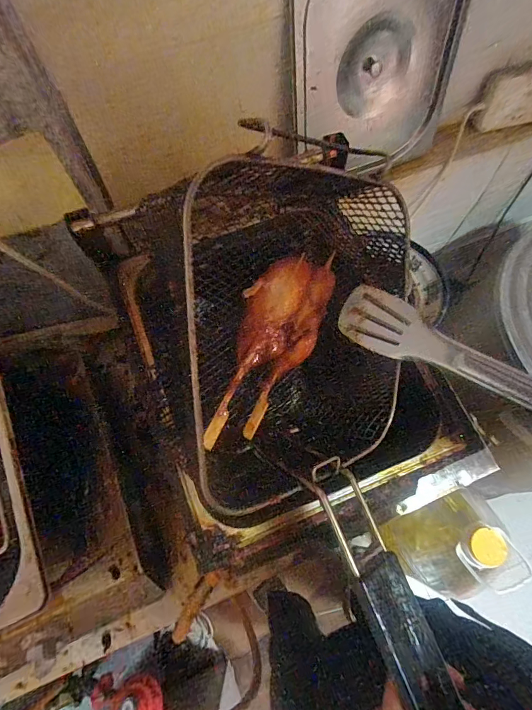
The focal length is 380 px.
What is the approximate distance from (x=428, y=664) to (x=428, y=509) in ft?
3.79

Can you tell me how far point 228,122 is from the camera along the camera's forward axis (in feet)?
1.89

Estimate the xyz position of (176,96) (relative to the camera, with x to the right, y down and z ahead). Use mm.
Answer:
(-123, -356, 523)

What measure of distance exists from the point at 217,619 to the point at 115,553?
95.4cm

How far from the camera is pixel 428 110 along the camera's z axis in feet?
2.14

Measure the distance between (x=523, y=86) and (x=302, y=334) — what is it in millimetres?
742

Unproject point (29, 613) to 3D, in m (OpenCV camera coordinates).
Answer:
(-0.187, 0.205, 0.301)

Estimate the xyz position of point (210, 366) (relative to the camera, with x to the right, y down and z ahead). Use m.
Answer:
(-0.047, 0.010, 0.323)

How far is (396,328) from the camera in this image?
0.28 m

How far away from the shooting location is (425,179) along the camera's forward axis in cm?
73.4

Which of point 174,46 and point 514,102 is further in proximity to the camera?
point 514,102

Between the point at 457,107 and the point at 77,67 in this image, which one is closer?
the point at 77,67

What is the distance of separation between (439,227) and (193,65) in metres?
0.69

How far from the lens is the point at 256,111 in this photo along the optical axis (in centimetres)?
57.8

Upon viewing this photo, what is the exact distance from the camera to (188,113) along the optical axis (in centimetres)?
54.4

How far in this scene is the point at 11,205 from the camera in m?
0.44

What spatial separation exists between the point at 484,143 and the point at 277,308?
2.377ft

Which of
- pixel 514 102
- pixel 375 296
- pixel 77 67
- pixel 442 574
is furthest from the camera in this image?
pixel 442 574

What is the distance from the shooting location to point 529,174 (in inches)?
33.96

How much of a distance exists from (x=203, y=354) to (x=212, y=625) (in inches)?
49.02

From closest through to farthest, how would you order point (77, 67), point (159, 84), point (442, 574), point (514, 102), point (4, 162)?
point (4, 162) → point (77, 67) → point (159, 84) → point (514, 102) → point (442, 574)

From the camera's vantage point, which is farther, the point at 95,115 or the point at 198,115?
the point at 198,115

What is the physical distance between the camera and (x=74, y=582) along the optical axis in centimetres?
46.8
